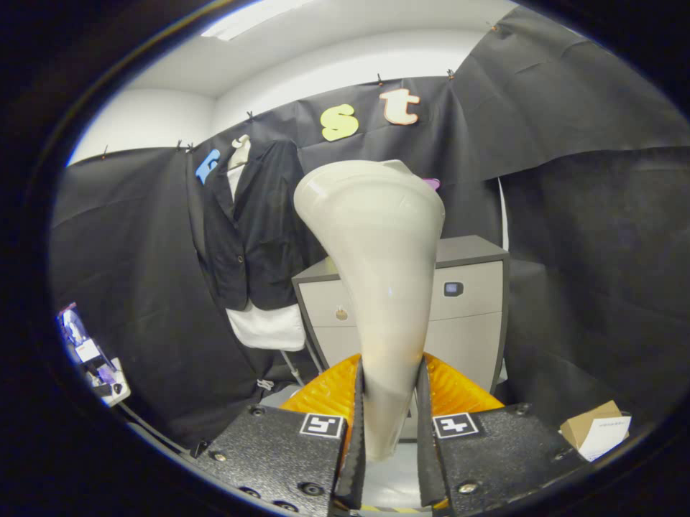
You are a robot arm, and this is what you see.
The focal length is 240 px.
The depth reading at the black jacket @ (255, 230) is 0.71 m.
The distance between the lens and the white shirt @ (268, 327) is 0.72 m.
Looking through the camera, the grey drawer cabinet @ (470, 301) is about 0.48 m away.
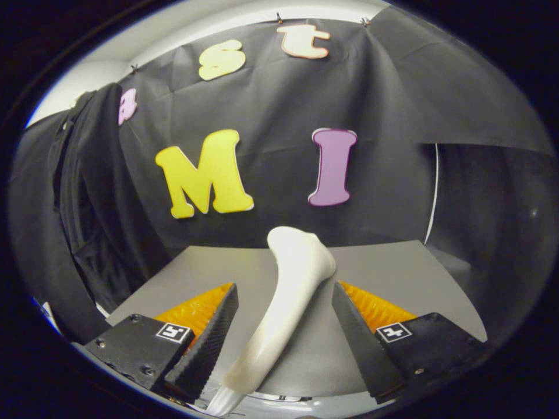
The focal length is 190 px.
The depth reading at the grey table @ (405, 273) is 0.23 m.
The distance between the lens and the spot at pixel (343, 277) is 0.26 m.
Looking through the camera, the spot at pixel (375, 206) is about 0.62 m away.
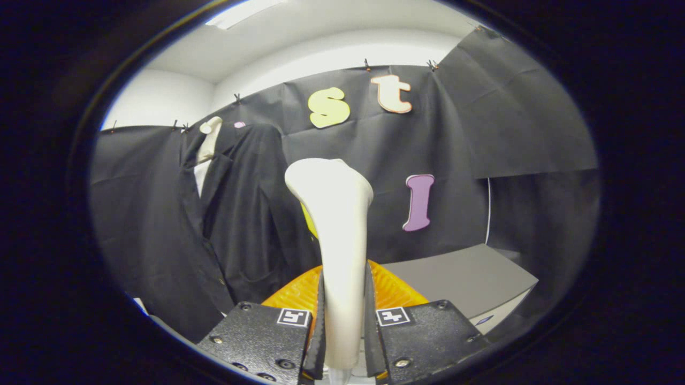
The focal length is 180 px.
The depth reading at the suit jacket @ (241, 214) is 0.31 m.
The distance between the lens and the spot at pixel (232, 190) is 0.31 m.
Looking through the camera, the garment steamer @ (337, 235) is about 0.13 m away.
